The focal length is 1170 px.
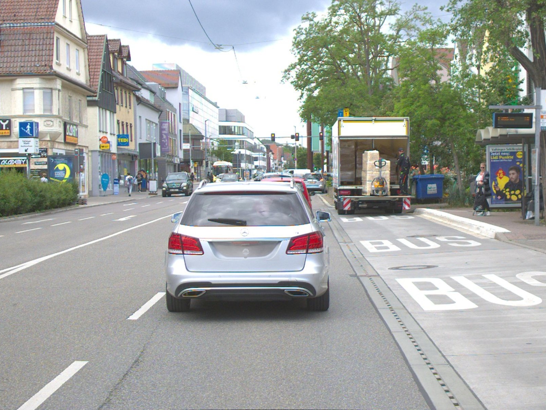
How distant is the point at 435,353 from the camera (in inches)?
403

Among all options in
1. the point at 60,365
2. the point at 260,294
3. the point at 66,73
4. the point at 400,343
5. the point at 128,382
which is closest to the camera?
the point at 128,382

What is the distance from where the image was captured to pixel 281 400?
806cm

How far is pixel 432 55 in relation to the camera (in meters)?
47.3

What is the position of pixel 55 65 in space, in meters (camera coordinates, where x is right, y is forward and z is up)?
(-12.15, 65.18, 7.74)

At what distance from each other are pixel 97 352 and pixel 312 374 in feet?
7.19

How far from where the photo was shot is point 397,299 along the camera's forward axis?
14.6m

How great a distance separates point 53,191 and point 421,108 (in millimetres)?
15760

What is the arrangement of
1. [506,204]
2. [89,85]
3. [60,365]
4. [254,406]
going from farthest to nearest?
[89,85] > [506,204] > [60,365] > [254,406]

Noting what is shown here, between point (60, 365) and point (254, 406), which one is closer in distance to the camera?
point (254, 406)

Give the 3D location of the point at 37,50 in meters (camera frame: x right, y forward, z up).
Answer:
(-13.30, 65.82, 8.64)

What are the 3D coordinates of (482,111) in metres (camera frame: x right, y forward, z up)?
(8.31, 46.52, 3.70)

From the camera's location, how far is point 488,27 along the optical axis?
3003 centimetres

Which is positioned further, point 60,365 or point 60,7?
point 60,7

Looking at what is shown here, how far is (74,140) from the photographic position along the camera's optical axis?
228ft

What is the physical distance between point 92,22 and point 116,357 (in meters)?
67.8

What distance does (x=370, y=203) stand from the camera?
4162 centimetres

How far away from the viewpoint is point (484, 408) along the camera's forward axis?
7739mm

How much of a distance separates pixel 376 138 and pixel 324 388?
1554 inches

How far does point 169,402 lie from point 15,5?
62237 millimetres

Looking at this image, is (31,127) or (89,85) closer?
(31,127)

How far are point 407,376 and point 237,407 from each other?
176cm

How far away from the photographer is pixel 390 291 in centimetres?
1540
